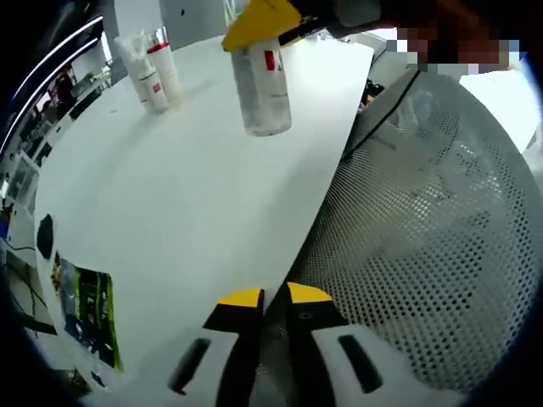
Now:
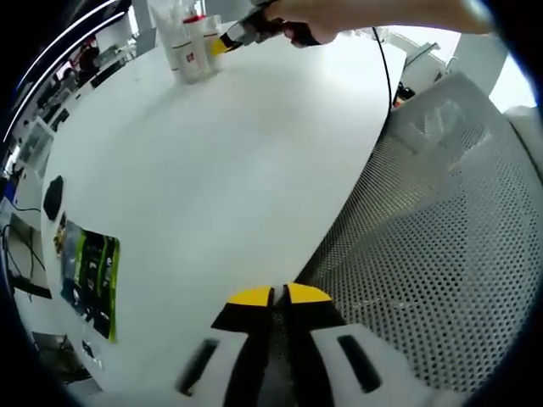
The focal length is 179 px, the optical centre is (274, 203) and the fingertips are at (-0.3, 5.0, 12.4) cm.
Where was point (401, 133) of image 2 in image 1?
[375, 130]
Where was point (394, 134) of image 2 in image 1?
[367, 132]
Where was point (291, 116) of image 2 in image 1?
[259, 130]
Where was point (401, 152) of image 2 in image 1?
[378, 149]
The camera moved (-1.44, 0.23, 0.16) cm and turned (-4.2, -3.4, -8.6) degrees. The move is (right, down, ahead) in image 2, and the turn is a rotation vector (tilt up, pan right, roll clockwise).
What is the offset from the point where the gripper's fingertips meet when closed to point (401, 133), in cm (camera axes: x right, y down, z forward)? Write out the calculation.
In image 1: (375, 130)
Lens distortion: too large to triangulate
Depth by eye ≈ 19.5 cm
Right of the camera ≈ 18.3 cm
Down from the camera ≈ -10.1 cm
Offset = (right, down, depth) − fingertips = (18.3, -10.1, 19.5) − (-0.3, 5.0, 12.4) = (18.6, -15.1, 7.1) cm
Is that point where the fingertips would close? no
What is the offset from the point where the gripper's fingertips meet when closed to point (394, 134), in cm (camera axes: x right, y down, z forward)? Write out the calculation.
In image 1: (367, 132)
Lens distortion: too large to triangulate
Depth by eye ≈ 20.4 cm
Right of the camera ≈ 17.4 cm
Down from the camera ≈ -10.1 cm
Offset = (right, down, depth) − fingertips = (17.4, -10.1, 20.4) − (-0.3, 5.0, 12.4) = (17.7, -15.1, 8.0) cm
Is that point where the fingertips would close? no
